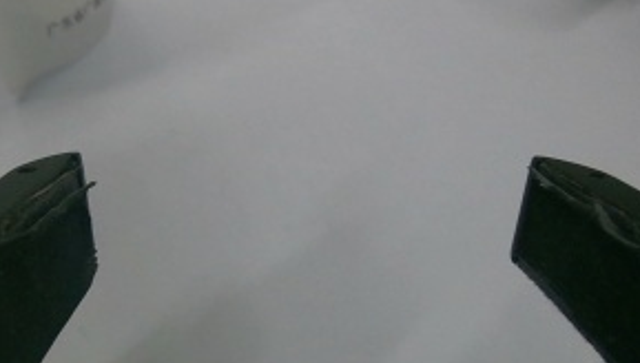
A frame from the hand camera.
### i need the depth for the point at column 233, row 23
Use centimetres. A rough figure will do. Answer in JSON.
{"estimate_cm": 23}

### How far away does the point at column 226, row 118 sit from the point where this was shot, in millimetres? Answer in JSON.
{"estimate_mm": 190}

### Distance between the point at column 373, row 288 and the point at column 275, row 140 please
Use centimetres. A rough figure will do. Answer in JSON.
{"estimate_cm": 7}

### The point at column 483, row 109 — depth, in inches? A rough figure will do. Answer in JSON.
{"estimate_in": 9}

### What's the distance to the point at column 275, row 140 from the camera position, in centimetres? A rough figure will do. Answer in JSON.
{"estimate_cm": 19}

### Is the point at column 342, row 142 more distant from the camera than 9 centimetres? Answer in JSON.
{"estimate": true}

